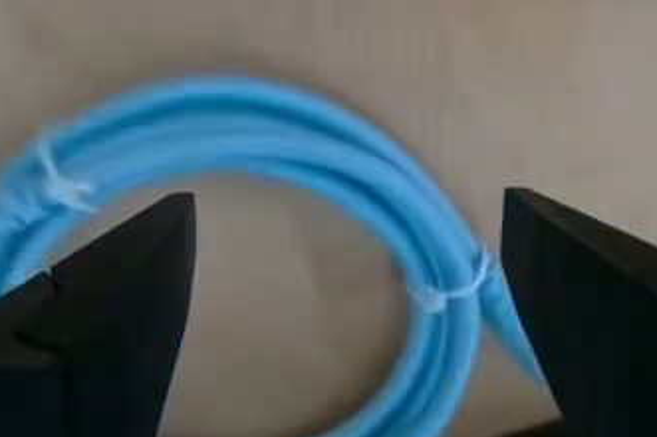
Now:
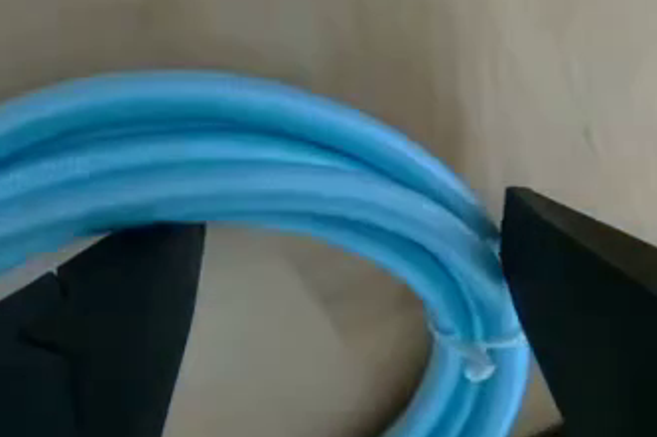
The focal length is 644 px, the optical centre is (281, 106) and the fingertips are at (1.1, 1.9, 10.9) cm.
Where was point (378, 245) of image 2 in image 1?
[367, 205]
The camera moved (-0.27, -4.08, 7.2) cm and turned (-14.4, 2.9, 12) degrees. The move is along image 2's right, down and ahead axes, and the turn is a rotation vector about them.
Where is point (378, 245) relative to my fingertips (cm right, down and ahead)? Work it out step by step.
Same point in image 1: (367, 205)
Lens distortion: small
With the camera's turn undone = (367, 205) rotated by (14.4, -2.9, -12) degrees = (335, 27)
Shift in y = 27 - 245 = -218 px
Pixels from centre = 27 - 106 = -79 px
Depth = (focal length * move down - pixels from centre * move ahead) / shift = (644 * (-4.08) - (-79) * 7.2) / (-218) = (-2627.52 - (-568.8)) / (-218) = -2058.72 / (-218) = 9.4 cm
Right of the camera = (x - centre x) * depth / focal length = (378 - 281) * 9.4 / 644 = 1.4 cm
Down from the camera = (y - centre y) * depth / focal length = (245 - 106) * 9.4 / 644 = 2.0 cm
Offset = (right, down, depth) - fingertips = (1.4, 2.0, 9.4) - (1.1, 1.9, 10.9) = (0.3, 0.1, -1.5) cm
Between the fingers? yes
